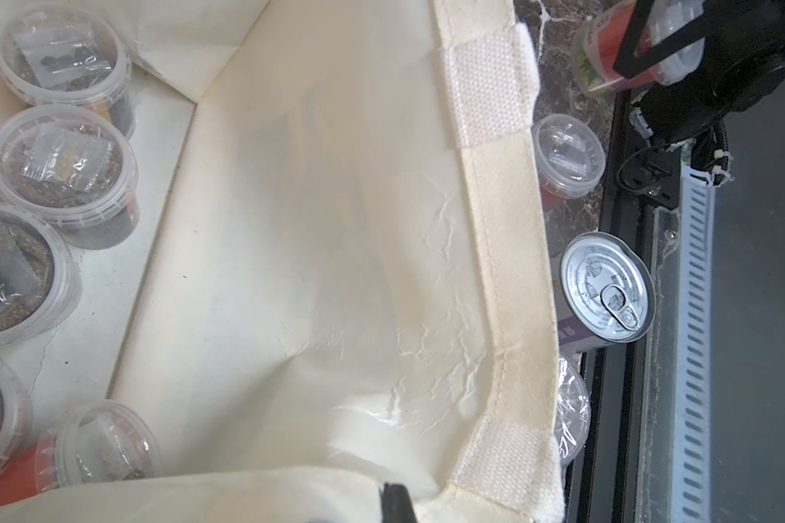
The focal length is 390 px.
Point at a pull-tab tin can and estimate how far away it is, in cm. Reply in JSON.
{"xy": [600, 276], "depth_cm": 27.3}
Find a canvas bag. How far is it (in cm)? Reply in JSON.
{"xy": [297, 349], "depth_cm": 25.5}
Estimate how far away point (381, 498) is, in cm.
8.5
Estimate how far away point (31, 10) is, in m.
0.243
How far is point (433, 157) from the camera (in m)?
0.162
